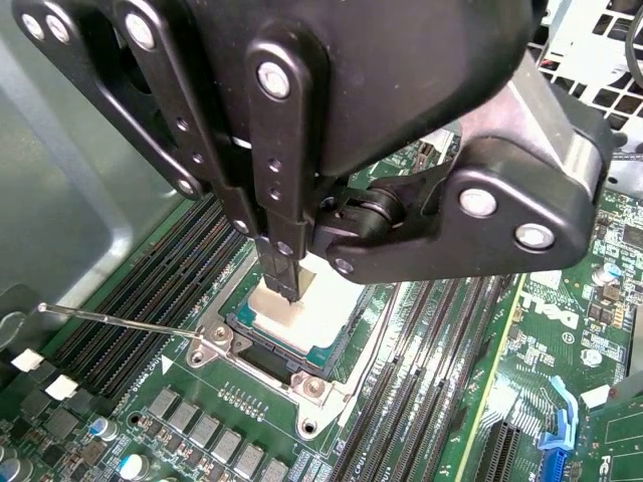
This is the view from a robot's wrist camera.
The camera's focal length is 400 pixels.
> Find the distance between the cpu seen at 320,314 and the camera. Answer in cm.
roughly 17.2 cm
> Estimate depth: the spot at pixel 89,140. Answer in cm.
roughly 15.6 cm
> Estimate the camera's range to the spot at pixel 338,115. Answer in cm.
roughly 7.3 cm
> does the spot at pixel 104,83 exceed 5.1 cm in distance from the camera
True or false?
true
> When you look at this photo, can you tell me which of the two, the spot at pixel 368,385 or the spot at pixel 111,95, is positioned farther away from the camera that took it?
the spot at pixel 368,385
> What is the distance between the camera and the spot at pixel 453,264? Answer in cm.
roughly 9.0 cm
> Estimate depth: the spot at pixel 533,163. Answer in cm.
roughly 6.8 cm
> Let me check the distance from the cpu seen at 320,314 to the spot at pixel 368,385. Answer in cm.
roughly 3.5 cm
